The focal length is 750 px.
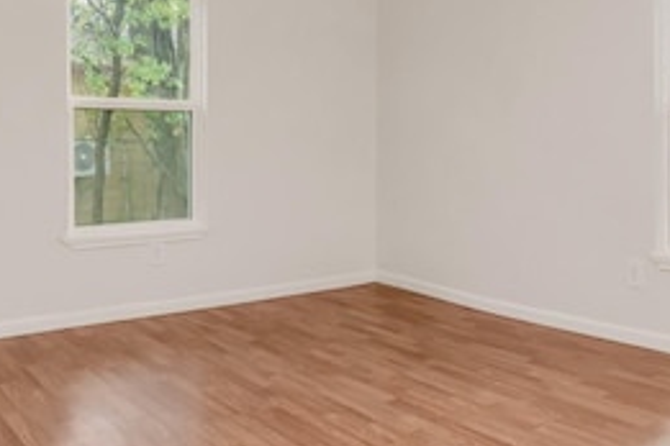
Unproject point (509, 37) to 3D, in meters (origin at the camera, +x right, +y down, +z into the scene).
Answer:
(1.13, -1.20, 4.63)

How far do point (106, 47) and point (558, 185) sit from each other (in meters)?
2.92

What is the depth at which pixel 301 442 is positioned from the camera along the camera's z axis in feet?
9.68

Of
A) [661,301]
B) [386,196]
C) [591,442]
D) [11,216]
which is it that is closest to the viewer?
[591,442]

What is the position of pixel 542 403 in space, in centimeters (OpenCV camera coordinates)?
(90, 76, 320)

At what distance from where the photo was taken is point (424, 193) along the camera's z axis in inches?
215

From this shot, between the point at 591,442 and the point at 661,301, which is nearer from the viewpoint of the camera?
the point at 591,442

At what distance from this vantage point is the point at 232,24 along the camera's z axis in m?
5.15

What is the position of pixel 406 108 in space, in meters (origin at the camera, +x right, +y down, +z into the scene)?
(0.56, -0.87, 5.56)

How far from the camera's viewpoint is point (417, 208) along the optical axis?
5546 mm

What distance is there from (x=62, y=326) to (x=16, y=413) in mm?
1426

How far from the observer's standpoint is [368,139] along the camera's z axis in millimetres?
5893

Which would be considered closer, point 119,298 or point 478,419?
point 478,419

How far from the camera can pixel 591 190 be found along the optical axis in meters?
4.19

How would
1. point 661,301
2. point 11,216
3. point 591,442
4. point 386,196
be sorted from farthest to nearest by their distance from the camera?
point 386,196 → point 11,216 → point 661,301 → point 591,442

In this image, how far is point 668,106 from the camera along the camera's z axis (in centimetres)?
376

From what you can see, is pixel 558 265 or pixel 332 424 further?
pixel 558 265

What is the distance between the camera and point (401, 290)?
567cm

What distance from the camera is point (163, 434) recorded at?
3098 millimetres

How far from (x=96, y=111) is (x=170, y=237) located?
0.91 metres

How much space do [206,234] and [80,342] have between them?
1.07 metres

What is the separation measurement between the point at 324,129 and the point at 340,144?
0.18m

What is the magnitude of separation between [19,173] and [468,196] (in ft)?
8.91
